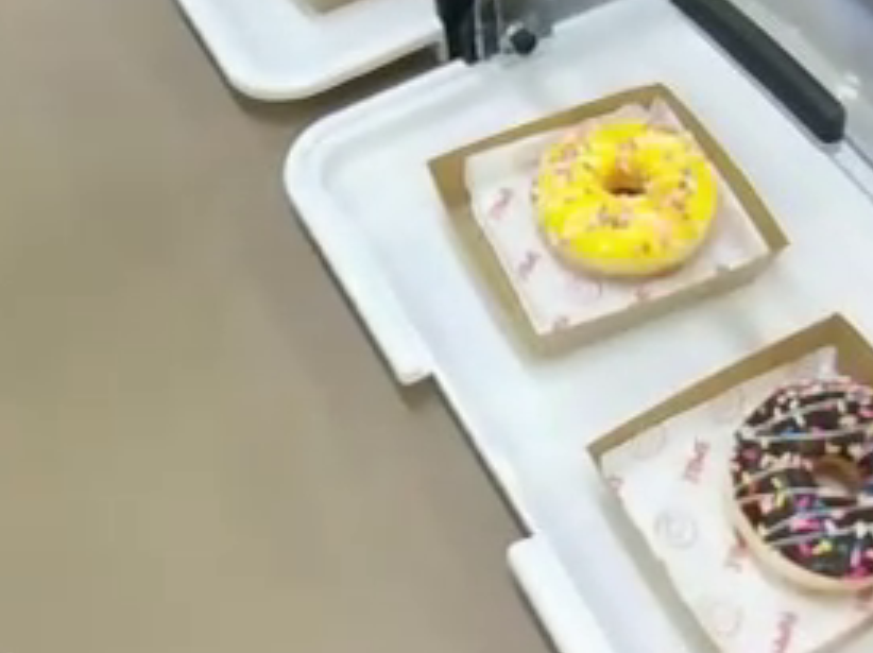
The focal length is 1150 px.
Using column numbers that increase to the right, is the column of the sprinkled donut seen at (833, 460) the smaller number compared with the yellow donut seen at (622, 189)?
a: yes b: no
b
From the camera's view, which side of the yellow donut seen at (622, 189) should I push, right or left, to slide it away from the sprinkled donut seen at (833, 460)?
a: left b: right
b
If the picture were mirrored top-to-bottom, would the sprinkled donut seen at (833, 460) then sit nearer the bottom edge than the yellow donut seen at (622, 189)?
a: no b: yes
a
